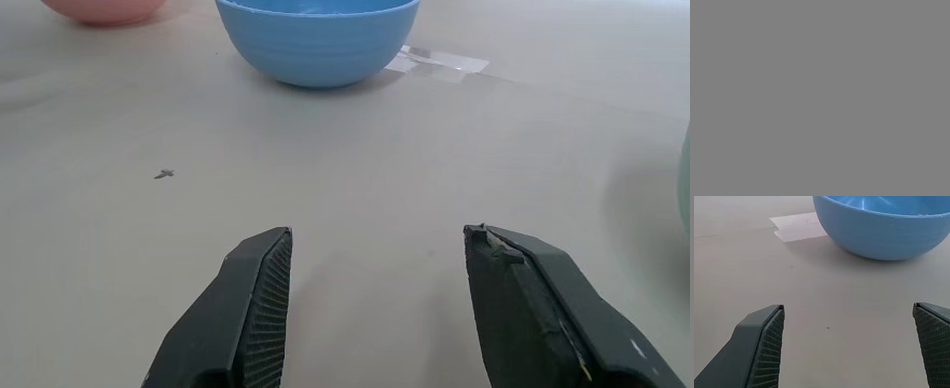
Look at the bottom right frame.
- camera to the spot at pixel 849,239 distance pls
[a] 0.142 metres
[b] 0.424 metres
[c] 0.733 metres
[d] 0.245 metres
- d
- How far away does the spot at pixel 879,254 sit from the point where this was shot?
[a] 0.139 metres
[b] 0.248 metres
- b
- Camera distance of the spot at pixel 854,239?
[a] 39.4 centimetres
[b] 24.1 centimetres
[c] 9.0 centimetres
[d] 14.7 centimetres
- b
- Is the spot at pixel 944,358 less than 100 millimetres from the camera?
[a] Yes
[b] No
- a
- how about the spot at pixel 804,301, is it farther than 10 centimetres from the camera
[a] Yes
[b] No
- a
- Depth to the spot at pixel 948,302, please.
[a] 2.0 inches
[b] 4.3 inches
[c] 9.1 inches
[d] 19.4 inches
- c
